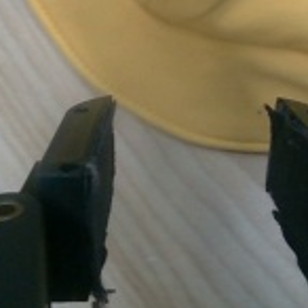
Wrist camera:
Q: Let me know the depth of the spot at pixel 237,167. In millimetres, please. Digits only.
A: 189
Q: Going by depth from the camera, is the spot at pixel 140,38 the nearer one relative to the spot at pixel 91,283? Reply YES or NO.
A: NO
Q: If you measured from the camera, would the spot at pixel 307,194 or the spot at pixel 43,89 be closer?
A: spot at pixel 307,194
Q: Work out how far the spot at pixel 75,11 is from the camera's viewpoint. In millimetres, please. Digits only.
A: 175
Q: Camera-to-spot at pixel 116,222 range in millimetres? Digits only.
A: 179
